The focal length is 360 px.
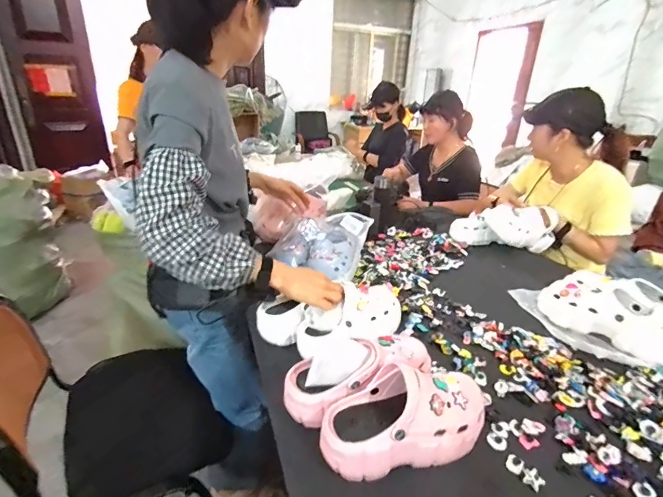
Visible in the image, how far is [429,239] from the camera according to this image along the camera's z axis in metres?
1.295

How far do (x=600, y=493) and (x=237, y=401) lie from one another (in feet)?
2.588

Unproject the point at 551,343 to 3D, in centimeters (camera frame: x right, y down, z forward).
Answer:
(46.7, 20.1, 77.6)

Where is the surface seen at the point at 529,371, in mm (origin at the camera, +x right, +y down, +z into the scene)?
(378, 235, 699)

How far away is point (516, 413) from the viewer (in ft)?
2.003

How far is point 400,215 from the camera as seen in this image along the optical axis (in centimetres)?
144.6

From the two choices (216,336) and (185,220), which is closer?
(185,220)

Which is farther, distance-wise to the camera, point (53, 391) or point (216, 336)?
point (53, 391)

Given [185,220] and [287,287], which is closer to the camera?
[185,220]

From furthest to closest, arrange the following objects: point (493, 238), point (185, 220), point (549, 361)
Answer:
point (493, 238) > point (549, 361) > point (185, 220)

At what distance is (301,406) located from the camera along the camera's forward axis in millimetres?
562

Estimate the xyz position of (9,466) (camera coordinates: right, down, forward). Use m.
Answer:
(-0.614, 0.414, 0.684)

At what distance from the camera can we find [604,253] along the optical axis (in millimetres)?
1173

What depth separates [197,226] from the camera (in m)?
0.586

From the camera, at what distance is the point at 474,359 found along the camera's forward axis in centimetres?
72.2

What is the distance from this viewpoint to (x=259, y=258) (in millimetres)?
635

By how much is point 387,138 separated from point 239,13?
6.142 ft

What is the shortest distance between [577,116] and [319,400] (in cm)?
114.6

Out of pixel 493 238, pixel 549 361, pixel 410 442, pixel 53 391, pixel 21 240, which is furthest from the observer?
pixel 21 240

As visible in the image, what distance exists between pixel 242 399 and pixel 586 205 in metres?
1.230

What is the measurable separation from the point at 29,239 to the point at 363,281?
1.951m

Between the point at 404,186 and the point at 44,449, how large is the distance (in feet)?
7.836

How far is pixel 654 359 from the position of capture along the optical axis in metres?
0.730
